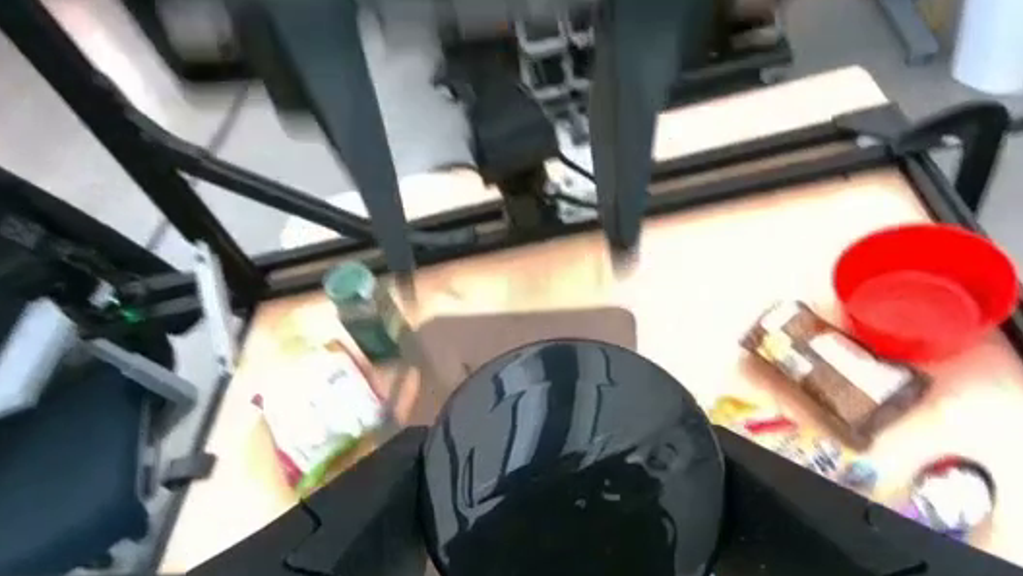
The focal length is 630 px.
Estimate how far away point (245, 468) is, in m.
0.618
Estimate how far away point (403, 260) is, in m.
0.171
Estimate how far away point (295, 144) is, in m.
2.807
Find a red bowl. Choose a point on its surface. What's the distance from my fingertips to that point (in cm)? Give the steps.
Where the fingertips would meet: at (559, 450), depth ≈ 10.9 cm
Red bowl: at (925, 278), depth ≈ 51.1 cm
Ahead = object depth − fingertip depth = 51.1 − 10.9 = 40.2 cm
Right of the fingertips ≈ 34.0 cm
Down from the fingertips ≈ -7.2 cm
Straight-line distance = √(ahead² + right² + down²) = √(40.2² + 34.0² + (-7.2)²) = 53.1 cm
